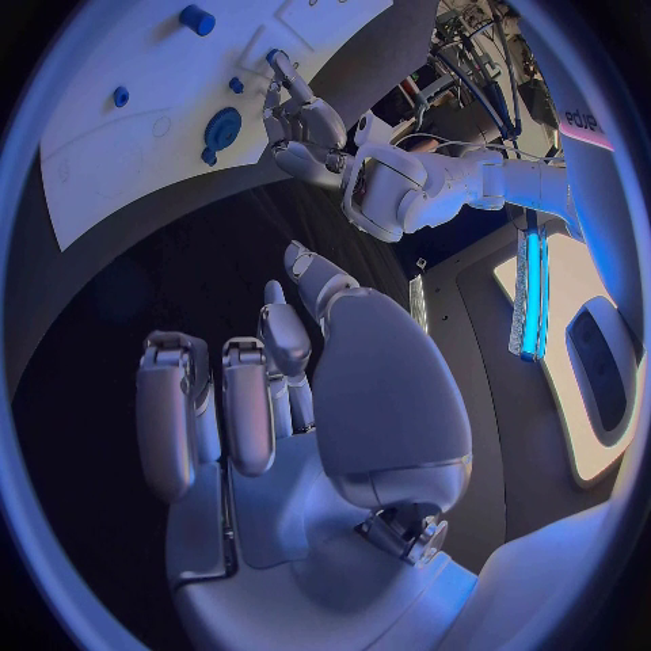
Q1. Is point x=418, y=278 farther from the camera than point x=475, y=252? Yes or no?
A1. yes

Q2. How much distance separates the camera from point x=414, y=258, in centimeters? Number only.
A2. 265

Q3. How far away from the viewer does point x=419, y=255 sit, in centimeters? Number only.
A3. 260

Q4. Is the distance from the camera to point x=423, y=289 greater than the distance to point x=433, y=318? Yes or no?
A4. yes

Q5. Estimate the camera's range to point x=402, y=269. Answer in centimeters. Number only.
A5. 281

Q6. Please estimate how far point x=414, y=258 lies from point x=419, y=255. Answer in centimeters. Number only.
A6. 10

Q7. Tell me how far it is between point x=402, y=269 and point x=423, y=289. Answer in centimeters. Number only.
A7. 49

